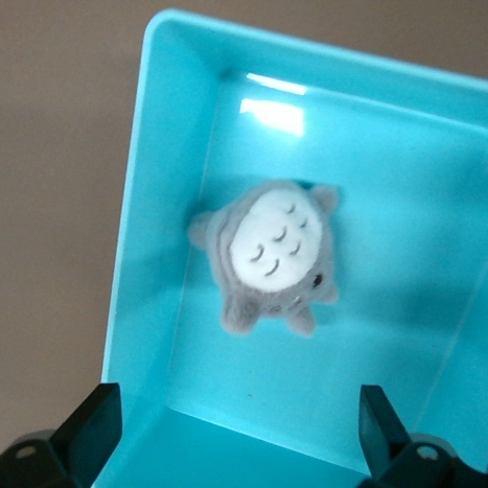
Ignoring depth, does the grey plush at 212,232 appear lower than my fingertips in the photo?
no
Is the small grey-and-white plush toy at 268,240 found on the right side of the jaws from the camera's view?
yes
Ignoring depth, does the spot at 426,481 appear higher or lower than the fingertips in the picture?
lower
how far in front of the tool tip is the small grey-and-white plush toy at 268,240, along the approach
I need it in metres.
0.091 metres
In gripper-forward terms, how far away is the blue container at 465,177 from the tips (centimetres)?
12.4 centimetres
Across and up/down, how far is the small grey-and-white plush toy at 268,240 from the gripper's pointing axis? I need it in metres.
right by 0.012 metres, up by 0.063 metres
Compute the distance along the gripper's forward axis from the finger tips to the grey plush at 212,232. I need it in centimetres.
10.5 centimetres
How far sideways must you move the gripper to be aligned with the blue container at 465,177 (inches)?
right by 5.8 inches
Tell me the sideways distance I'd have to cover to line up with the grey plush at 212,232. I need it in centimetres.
left by 2.4 centimetres
